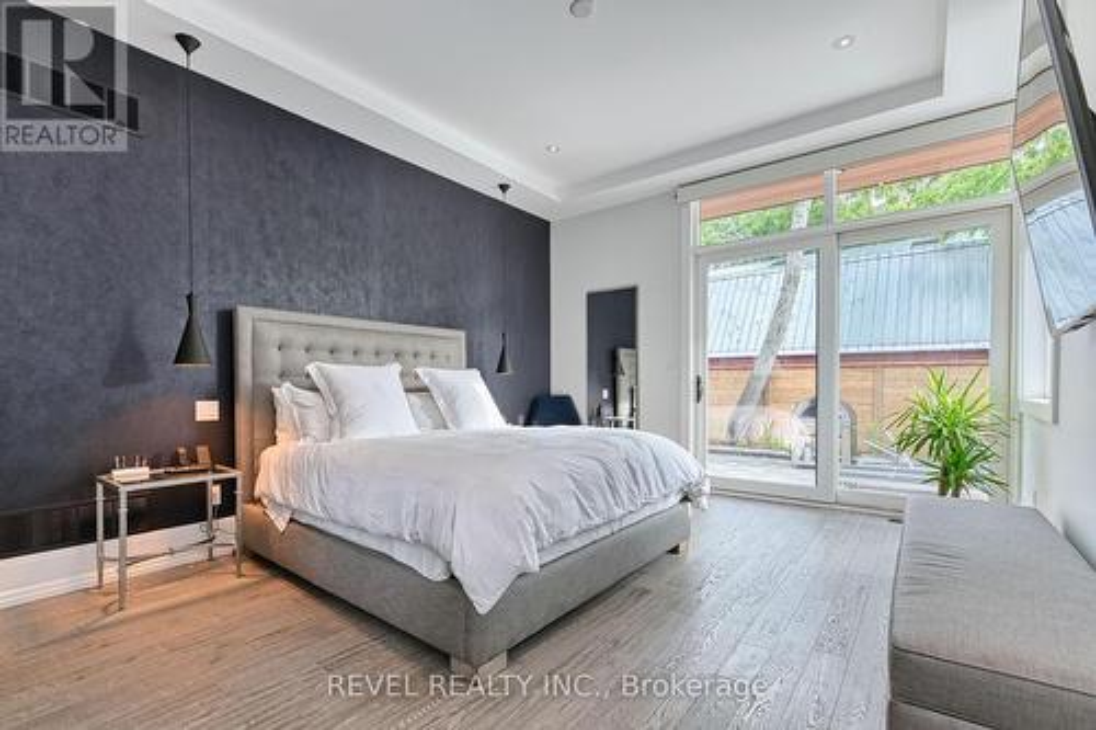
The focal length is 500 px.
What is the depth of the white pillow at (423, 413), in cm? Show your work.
Edges: (417, 391), (434, 430)
True span ≈ 32.1 cm
Apparent span = √((434 - 417)² + (430 - 391)²) = 43 px
Distance = focal length · true span / apparent span = 500 · 32.1 / 43 = 373.3 cm
